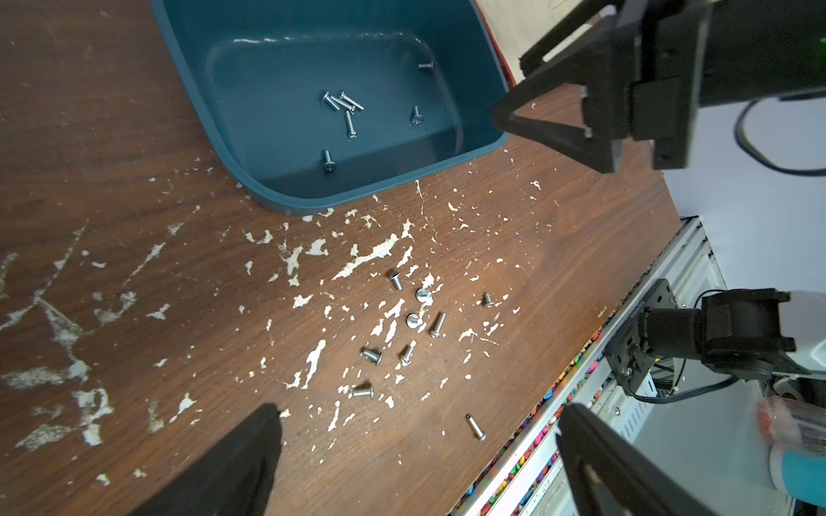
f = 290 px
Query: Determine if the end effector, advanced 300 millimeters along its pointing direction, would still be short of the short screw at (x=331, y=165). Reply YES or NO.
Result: NO
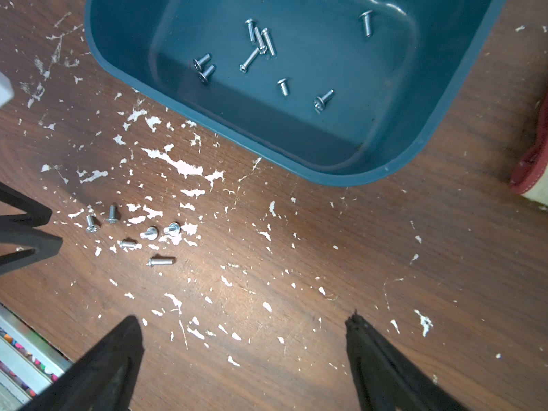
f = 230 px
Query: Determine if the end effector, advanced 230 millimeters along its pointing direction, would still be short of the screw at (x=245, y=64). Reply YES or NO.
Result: NO
